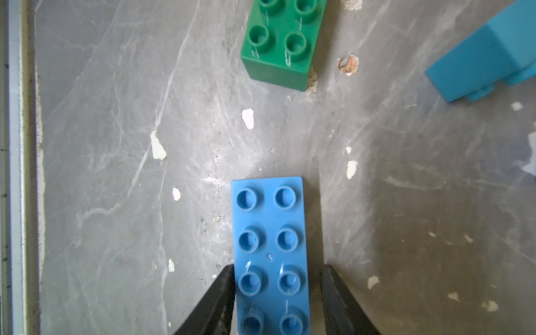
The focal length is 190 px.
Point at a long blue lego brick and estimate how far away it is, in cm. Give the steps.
Position in the image: (268, 212)
Opposite edges: (234, 259), (306, 255)
Size in the image = sqrt((306 - 234)^2 + (259 - 255)^2) = 72 px
Actual size ≈ 3.1 cm
Depth = focal length * actual size / size in the image = 190 * 3.1 / 72 = 8.2 cm
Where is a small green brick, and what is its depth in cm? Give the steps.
Position in the image: (283, 23)
Opposite edges: (246, 29), (315, 45)
Size in the image = sqrt((315 - 246)^2 + (45 - 29)^2) = 71 px
Actual size ≈ 3.0 cm
Depth = focal length * actual size / size in the image = 190 * 3.0 / 71 = 8.0 cm
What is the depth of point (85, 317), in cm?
11.0
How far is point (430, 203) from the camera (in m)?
0.095
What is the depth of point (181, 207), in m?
0.107
